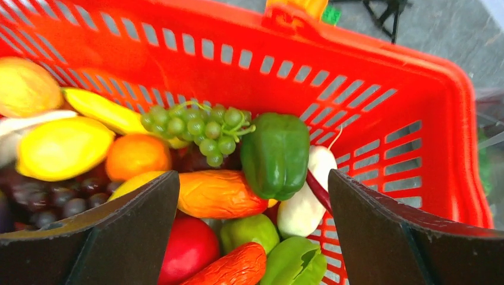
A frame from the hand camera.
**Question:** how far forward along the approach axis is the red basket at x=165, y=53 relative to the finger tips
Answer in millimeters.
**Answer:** 122 millimeters.

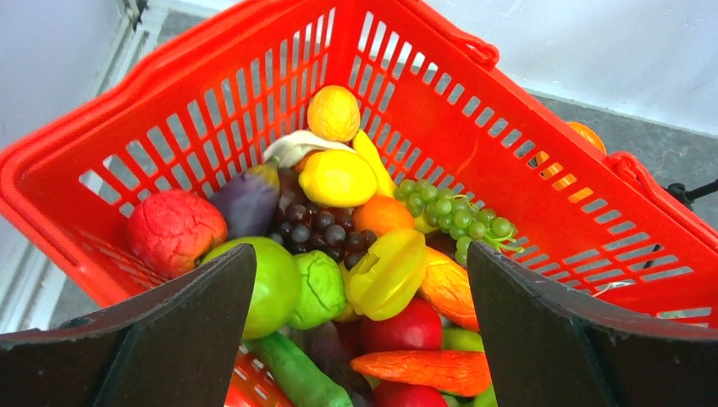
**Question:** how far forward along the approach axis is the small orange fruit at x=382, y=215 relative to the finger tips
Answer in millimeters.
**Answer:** 165 millimeters.

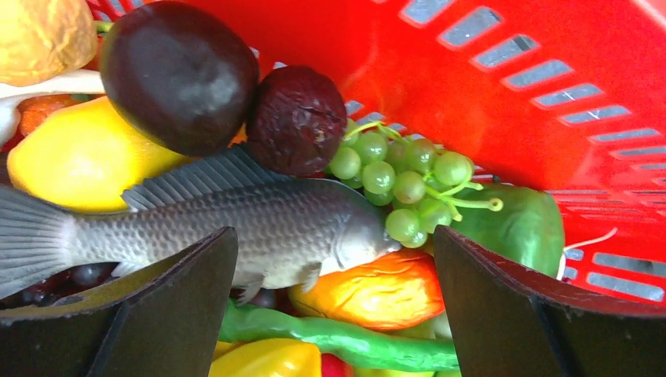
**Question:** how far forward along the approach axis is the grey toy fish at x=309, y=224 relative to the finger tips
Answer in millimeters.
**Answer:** 16 millimeters.

